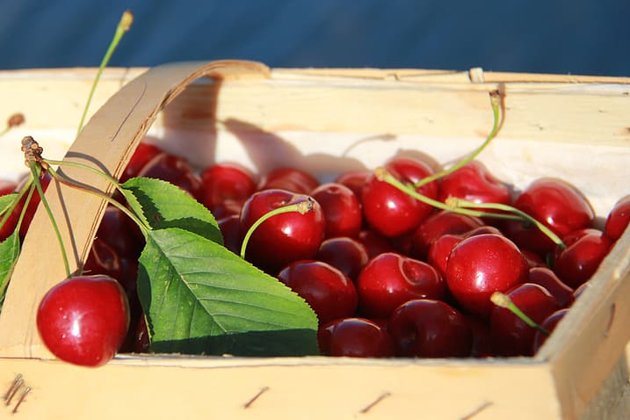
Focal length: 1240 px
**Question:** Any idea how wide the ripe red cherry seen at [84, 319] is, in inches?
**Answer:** 0.9 in

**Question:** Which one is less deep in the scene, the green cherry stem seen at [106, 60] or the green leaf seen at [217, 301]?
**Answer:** The green leaf

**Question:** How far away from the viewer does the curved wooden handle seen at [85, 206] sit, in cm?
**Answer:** 33.1 cm

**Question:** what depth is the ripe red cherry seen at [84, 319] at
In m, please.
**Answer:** 0.307 m

